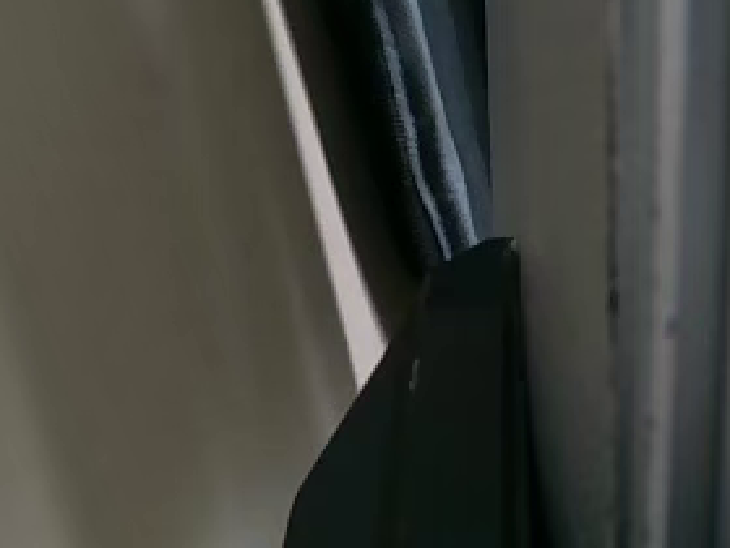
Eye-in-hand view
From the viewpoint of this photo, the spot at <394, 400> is 0.072 metres away.
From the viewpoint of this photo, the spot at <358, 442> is 0.071 metres away.
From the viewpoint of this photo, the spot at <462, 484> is 0.066 metres away.
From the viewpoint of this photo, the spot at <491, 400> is 0.070 metres away.
